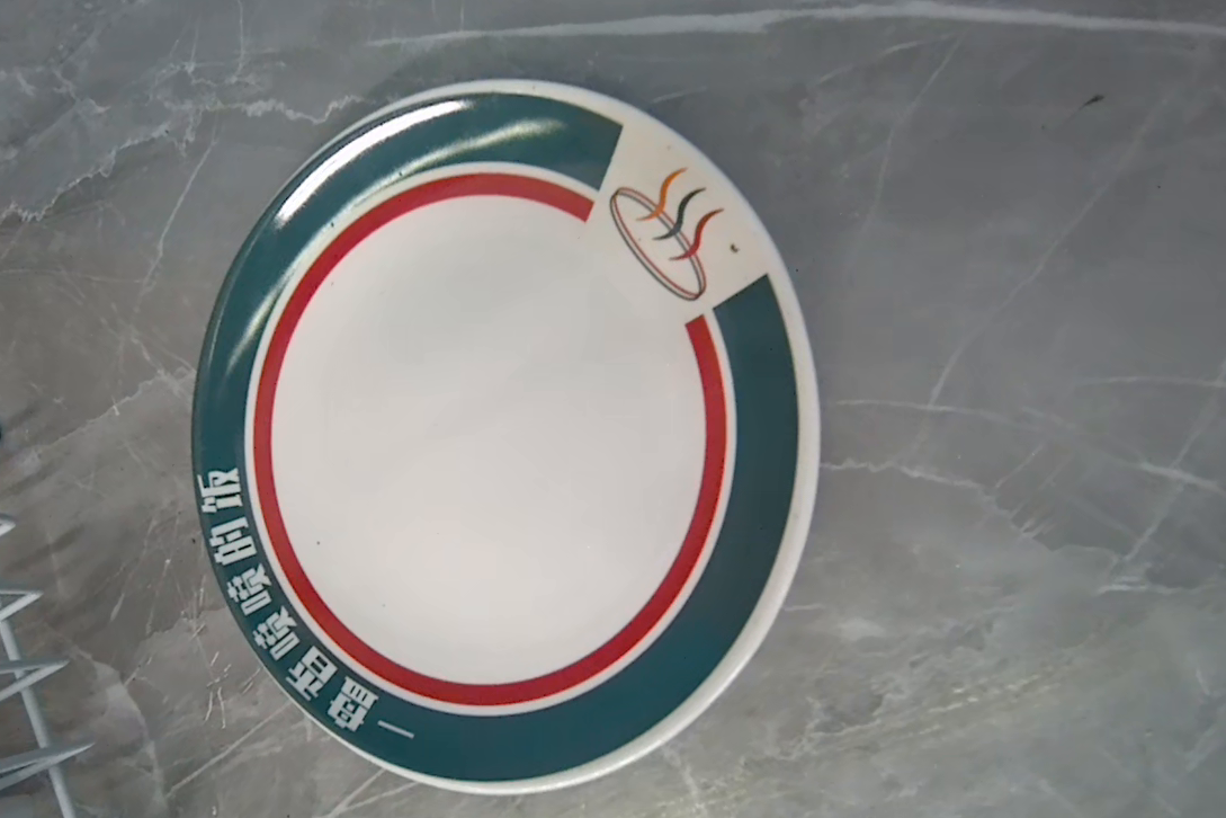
Edge to edge, how wide is the plate at <506, 388>?
(A) 3.6 inches
(B) 7.0 inches
-> B
Say the depth of the plate at <506, 388>.
(A) 3.9 inches
(B) 18.7 inches
(C) 8.5 inches
-> C
